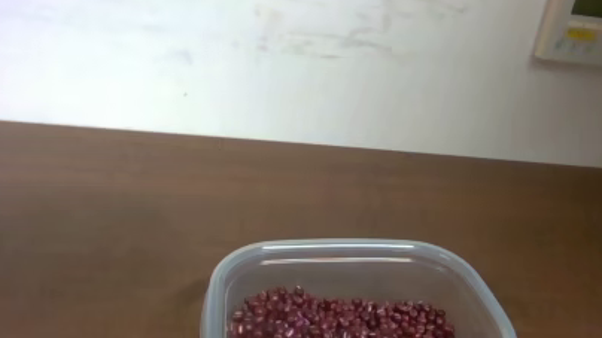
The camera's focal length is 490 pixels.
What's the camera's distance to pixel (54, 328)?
32.0 cm, roughly.
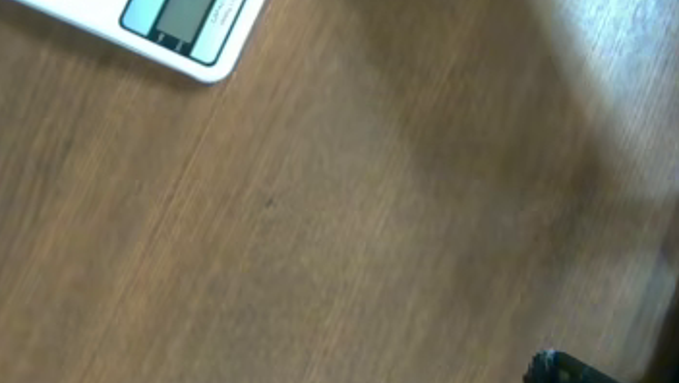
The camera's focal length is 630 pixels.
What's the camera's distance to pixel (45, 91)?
32.3 cm, roughly.
